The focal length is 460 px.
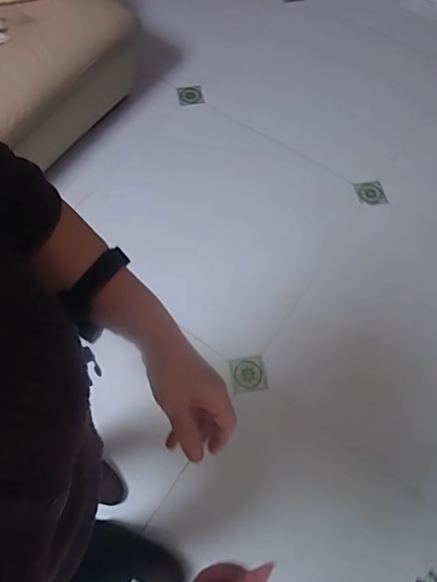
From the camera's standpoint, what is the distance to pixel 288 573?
1.515 metres

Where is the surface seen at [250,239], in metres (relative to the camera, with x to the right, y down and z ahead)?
(0.134, -0.216, 1.931)

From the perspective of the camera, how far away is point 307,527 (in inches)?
61.55

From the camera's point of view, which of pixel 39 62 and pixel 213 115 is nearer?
pixel 39 62

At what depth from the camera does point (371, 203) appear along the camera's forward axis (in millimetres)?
1717

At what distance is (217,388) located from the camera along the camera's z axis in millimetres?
458

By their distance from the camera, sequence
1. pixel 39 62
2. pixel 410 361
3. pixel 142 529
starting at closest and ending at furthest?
pixel 142 529 < pixel 39 62 < pixel 410 361

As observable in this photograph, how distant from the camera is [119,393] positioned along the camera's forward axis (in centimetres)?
137.4

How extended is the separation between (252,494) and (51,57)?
61.86 inches

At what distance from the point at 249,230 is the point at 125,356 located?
804mm

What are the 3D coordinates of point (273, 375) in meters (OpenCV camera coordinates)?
(0.211, 0.328, 1.861)

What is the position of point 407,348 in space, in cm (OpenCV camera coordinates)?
(69.8, 20.8, 178.9)

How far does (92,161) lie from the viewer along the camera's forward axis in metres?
1.830

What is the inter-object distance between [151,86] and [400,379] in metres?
1.480

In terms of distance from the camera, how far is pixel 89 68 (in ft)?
4.733

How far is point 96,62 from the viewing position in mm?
1454

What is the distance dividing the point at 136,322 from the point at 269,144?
5.003ft

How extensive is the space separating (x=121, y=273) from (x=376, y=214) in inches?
58.18

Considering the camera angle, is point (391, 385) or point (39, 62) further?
point (391, 385)

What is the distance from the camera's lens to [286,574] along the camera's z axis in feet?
4.958

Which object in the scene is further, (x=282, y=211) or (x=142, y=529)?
(x=282, y=211)

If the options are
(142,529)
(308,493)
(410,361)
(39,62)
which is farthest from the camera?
(410,361)

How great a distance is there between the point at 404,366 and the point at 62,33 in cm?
167.0
